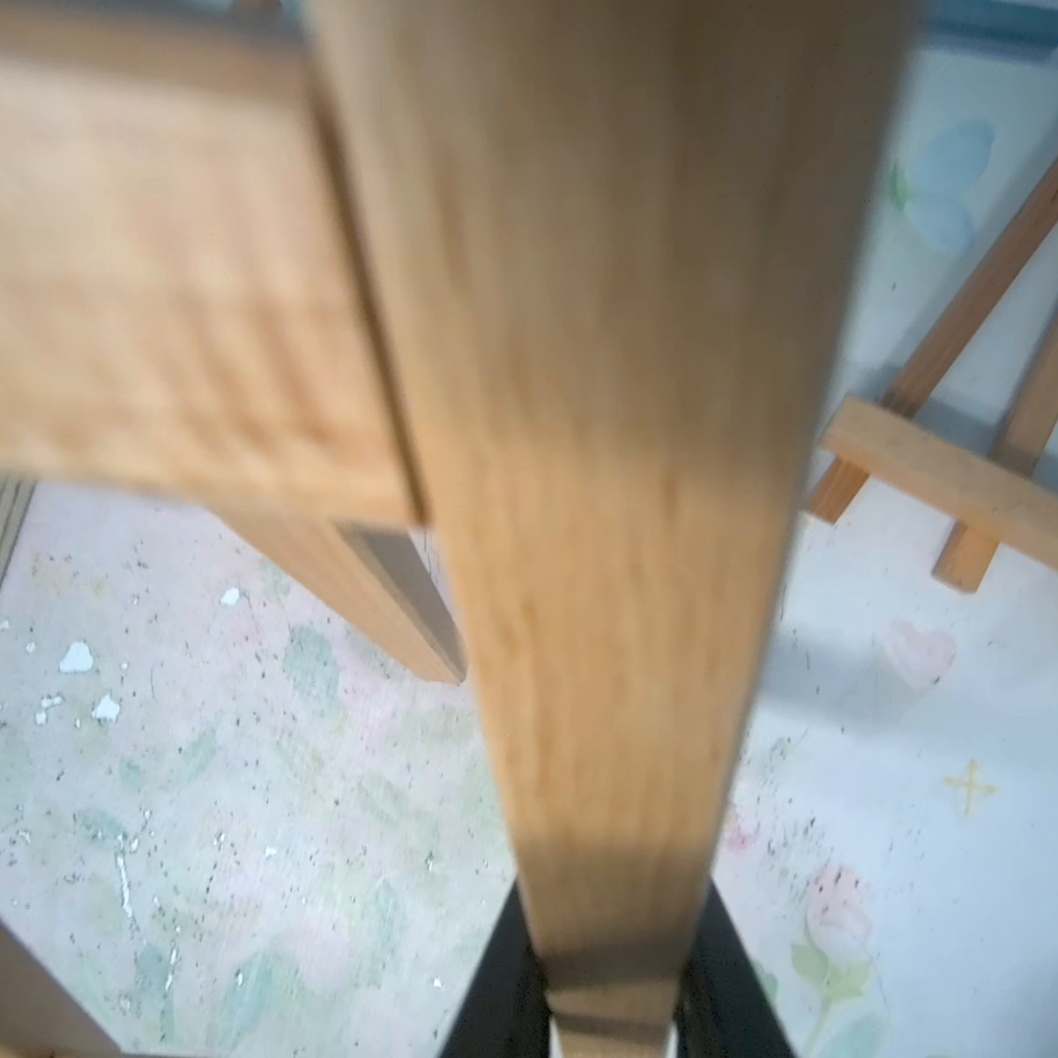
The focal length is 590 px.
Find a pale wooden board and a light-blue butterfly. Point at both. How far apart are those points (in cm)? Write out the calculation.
Pale wooden board: pixel (99, 310), depth ≈ 3.9 cm
Light-blue butterfly: pixel (927, 185), depth ≈ 35.8 cm
Offset in the image plane ≈ 29.9 cm
Depth offset = 35.8 − 3.9 = 31.9 cm
Straight-line distance = √(offset in the image plane² + depth offset²) = √(29.9² + 31.9²) = 43.7 cm
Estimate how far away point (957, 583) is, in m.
0.32
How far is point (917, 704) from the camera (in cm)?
31.8
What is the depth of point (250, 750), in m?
0.34
